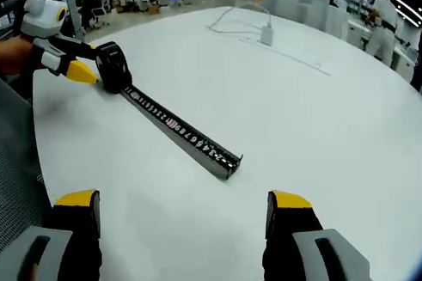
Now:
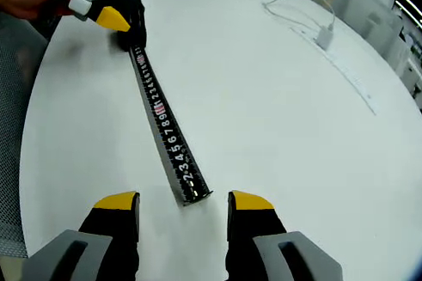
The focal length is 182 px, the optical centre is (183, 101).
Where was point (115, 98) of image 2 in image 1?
[128, 130]
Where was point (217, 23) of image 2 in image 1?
[179, 53]
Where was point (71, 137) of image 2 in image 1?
[102, 173]
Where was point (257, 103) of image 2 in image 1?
[237, 99]
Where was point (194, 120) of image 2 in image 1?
[200, 125]
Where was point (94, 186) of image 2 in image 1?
[145, 202]
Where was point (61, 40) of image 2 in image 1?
[42, 99]
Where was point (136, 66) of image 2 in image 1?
[134, 102]
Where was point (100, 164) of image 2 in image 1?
[142, 183]
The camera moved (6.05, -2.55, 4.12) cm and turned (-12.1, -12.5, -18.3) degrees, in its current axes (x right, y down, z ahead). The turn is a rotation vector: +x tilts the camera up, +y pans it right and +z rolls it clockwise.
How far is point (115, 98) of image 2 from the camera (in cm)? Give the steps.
In image 1: (128, 130)
Lens distortion: small
With the camera's turn undone = (128, 130) rotated by (12.1, 12.5, 18.3) degrees = (169, 80)
Disparity in x = 169 - 115 = 54 px
Pixels from centre = 169 - 183 = -14 px
Depth = (focal length * move right - pixels from centre * move ahead) / disparity = (182 * 6.05 - (-14) * 4.12) / 54 = (1101.1 - (-57.68)) / 54 = 1158.78 / 54 = 21.5 cm
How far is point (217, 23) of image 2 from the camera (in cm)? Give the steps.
In image 1: (179, 53)
Lens distortion: too large to triangulate
Depth: about 34.2 cm
